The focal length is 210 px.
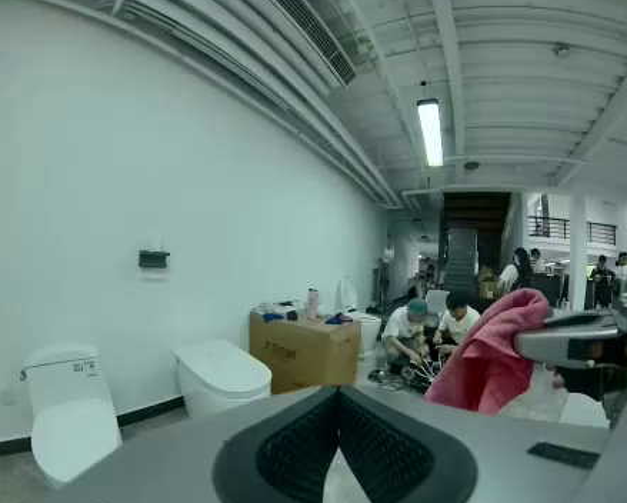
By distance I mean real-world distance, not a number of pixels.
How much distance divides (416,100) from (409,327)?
240.3cm

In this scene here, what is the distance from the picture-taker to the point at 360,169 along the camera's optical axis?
9.639 feet

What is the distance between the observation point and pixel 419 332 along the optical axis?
201.5 cm

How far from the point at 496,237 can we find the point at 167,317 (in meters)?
5.62

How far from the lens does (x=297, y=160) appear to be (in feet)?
7.71

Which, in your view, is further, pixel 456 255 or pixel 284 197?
pixel 456 255

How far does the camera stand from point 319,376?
1.34 meters

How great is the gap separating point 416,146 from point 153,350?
10.614 ft

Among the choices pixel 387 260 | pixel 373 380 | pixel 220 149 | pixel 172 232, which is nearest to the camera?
pixel 172 232

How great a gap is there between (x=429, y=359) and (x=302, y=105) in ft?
9.18

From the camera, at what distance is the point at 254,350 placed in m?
1.73

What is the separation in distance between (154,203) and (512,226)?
5315 mm

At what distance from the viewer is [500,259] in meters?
3.76

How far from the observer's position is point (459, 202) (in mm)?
3678

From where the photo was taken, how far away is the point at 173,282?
1.32m

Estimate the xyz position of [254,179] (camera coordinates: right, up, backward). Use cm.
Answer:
(-51.8, 63.9, -188.5)

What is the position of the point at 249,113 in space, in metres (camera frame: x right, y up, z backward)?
(-0.591, 1.243, -1.805)

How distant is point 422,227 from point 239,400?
5.18 meters

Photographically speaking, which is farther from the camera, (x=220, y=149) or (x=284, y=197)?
(x=284, y=197)

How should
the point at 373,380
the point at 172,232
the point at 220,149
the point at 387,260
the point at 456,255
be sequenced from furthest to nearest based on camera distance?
the point at 387,260 > the point at 456,255 > the point at 373,380 > the point at 220,149 > the point at 172,232

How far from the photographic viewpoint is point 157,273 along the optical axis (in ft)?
4.06

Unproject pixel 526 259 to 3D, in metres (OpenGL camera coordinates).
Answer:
(2.577, -0.005, -1.913)

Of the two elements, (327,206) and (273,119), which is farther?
(327,206)
